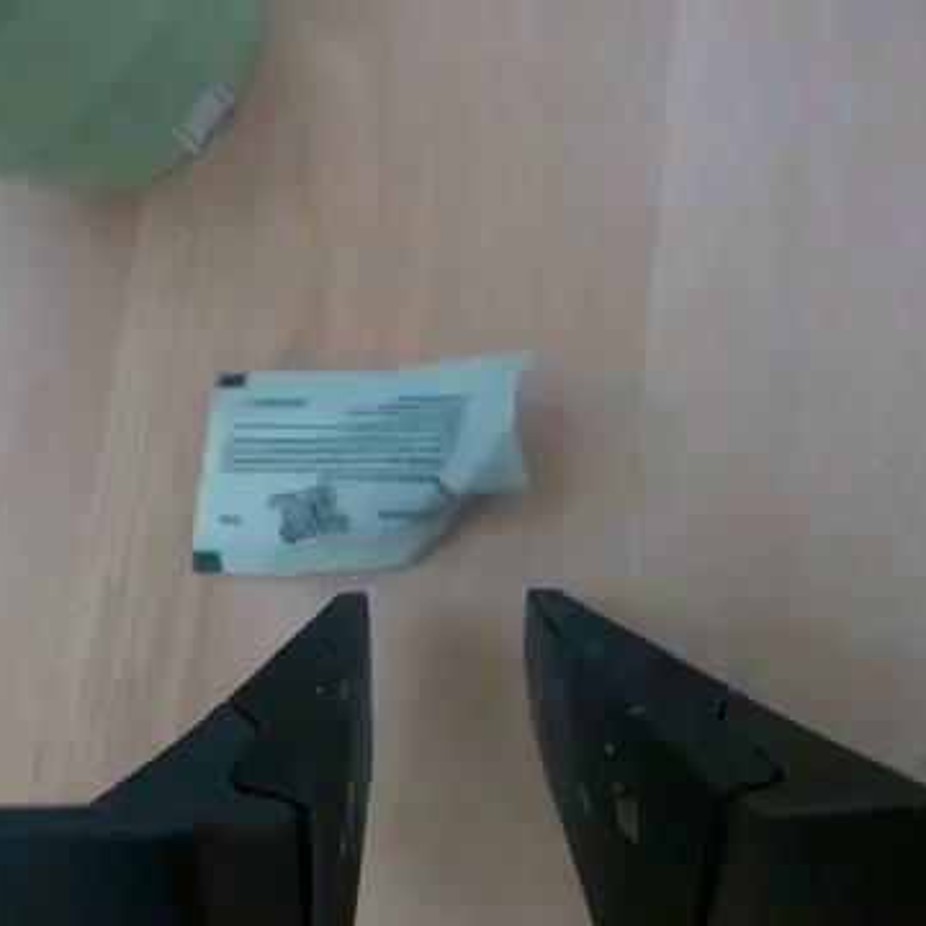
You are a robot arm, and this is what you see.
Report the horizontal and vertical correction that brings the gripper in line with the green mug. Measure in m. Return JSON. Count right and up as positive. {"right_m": -0.055, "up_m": 0.066}
